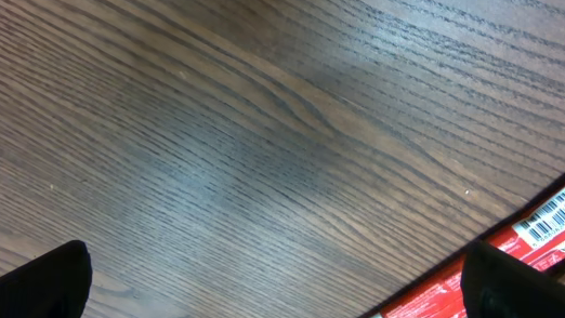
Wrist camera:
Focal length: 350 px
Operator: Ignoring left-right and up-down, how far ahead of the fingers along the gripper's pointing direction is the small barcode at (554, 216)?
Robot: 61 millimeters forward.
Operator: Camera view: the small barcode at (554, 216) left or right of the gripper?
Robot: right
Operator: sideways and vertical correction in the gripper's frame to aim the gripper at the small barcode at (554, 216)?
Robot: 135 millimeters right; 35 millimeters down.
